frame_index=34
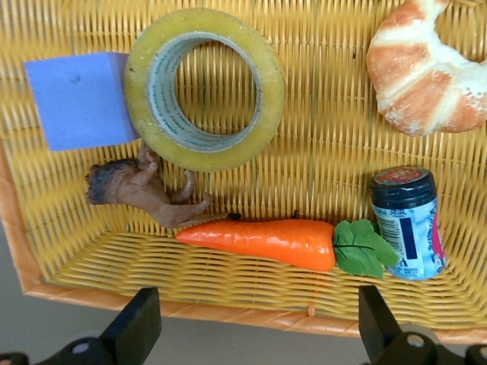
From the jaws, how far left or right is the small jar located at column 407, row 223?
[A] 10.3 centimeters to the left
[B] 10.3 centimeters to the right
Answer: B
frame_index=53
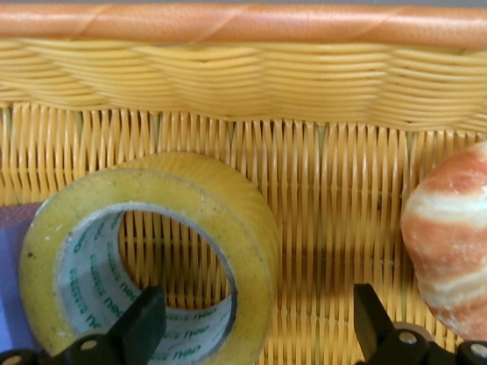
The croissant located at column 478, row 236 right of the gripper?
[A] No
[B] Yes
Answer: B
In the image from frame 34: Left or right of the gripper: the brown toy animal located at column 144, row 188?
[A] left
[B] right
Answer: A
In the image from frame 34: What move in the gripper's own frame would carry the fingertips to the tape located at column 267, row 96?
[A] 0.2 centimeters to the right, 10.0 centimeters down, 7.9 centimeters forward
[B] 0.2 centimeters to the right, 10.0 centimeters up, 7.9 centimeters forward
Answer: B
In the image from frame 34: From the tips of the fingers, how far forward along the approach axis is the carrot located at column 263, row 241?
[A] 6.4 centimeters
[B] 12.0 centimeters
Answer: B
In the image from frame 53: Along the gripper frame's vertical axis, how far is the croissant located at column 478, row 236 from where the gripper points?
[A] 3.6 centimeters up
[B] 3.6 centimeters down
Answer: A
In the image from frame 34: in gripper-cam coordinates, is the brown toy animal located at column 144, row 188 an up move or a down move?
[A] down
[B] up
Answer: B
